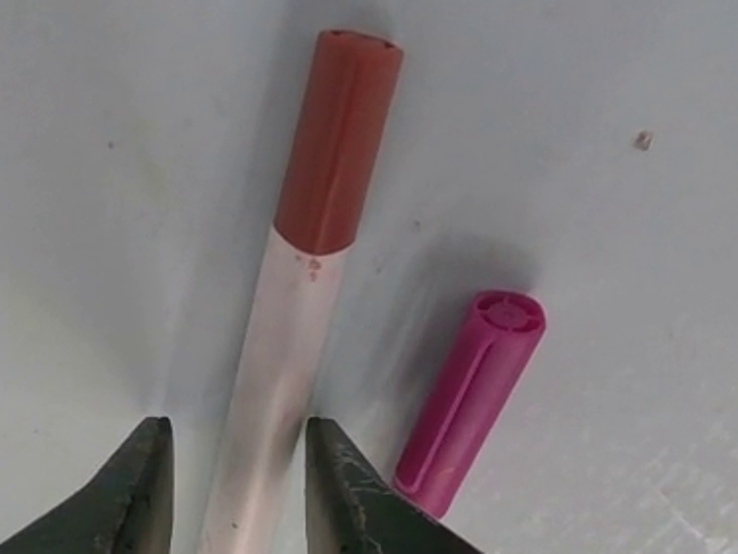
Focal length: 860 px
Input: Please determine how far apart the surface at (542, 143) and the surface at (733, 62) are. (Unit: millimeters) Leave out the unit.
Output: 27
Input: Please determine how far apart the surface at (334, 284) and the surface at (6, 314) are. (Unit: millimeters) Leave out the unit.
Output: 58
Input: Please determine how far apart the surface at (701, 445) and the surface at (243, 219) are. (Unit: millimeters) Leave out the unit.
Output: 89
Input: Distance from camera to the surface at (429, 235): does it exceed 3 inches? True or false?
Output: True.
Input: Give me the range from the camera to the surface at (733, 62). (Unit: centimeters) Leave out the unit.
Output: 13.0
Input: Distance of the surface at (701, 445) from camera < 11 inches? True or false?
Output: True.
